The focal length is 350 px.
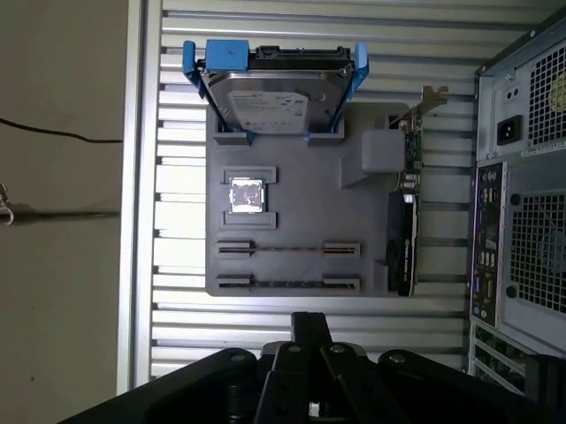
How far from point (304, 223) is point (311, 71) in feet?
0.580

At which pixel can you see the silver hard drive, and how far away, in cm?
(274, 97), 25.9 cm

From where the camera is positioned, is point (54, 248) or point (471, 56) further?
point (54, 248)

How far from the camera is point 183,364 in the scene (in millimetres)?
379

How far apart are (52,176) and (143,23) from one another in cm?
101.4

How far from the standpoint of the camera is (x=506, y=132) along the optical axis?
0.342 m

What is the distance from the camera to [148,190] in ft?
1.230

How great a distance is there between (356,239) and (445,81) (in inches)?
7.72

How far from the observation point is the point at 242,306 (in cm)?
37.6

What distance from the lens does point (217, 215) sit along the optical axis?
36.6 cm

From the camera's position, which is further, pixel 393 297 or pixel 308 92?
pixel 393 297

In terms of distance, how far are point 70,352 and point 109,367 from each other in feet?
0.471

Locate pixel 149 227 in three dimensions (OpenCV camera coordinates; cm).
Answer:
(-14.5, 1.3, 37.5)

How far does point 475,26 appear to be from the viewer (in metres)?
0.373

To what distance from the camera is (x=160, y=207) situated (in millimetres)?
375

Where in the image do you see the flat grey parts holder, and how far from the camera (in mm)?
(301, 203), 367 mm

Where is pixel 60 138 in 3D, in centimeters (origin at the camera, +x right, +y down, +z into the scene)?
(-75.0, -26.1, 116.4)

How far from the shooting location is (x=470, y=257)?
37.4cm

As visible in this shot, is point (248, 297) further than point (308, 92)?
Yes
